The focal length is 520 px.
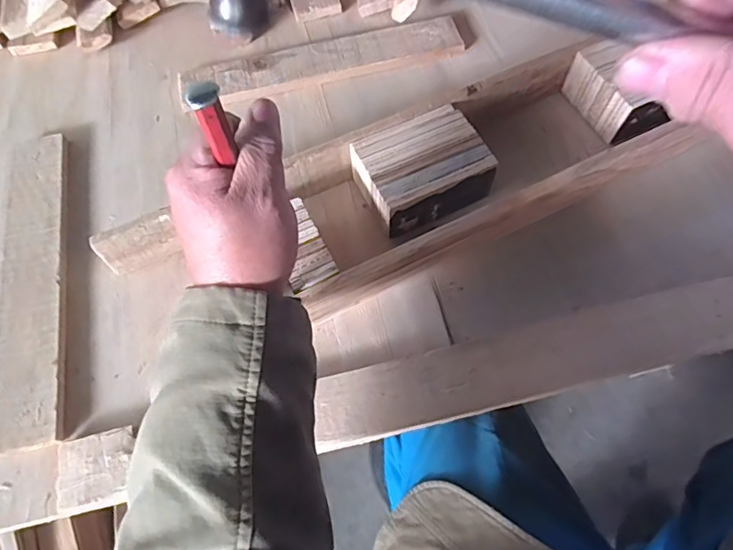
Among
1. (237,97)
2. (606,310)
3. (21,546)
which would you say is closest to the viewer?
(606,310)

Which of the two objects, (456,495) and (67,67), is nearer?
(456,495)

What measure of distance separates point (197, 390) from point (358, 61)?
0.508 meters

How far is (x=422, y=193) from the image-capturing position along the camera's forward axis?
1.645 ft

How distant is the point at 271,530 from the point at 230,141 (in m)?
0.204

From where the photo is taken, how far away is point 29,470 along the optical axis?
0.453 meters

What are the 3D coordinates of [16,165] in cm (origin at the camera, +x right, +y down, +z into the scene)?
(-40.9, -12.8, 58.7)

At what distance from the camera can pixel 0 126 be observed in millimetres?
620

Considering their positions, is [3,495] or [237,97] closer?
[3,495]

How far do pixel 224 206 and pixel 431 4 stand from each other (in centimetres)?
55.9

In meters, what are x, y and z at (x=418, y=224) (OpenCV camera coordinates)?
(0.053, -0.052, 0.540)

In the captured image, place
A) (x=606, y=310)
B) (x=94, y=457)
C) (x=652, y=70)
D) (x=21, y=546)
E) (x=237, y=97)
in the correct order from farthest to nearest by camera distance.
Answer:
(x=21, y=546) → (x=237, y=97) → (x=606, y=310) → (x=94, y=457) → (x=652, y=70)

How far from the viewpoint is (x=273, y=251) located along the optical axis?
0.288m

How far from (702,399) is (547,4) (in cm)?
111.7

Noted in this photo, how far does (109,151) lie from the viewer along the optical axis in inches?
23.87

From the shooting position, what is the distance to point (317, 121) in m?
0.621

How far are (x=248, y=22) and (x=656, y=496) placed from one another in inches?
42.55

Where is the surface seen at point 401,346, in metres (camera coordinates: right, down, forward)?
(0.033, 0.067, 0.498)

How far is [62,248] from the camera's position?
53.9 centimetres

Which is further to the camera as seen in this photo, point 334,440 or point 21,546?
point 21,546

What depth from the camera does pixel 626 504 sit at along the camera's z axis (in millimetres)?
995

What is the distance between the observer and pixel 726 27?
0.580ft

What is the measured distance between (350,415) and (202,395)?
0.659ft
